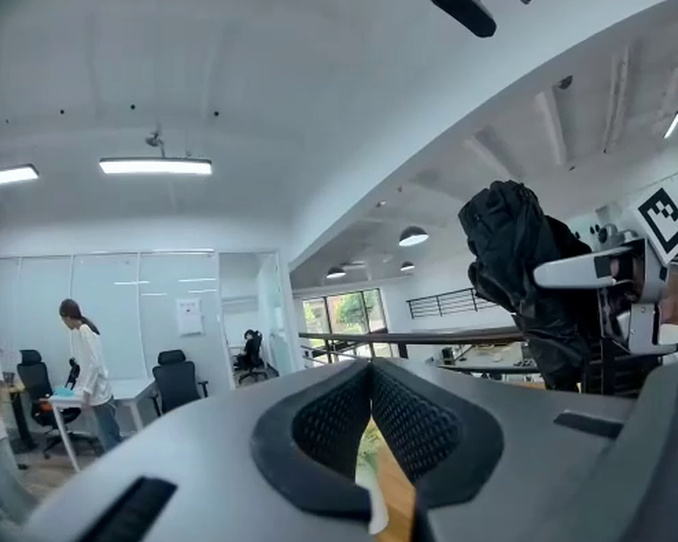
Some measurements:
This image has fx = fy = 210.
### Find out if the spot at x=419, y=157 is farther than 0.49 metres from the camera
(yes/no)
yes

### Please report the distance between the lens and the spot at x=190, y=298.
around 2.61 metres

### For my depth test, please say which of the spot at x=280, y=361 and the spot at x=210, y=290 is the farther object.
the spot at x=280, y=361

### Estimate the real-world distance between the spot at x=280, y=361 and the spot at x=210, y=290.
around 1.87 metres

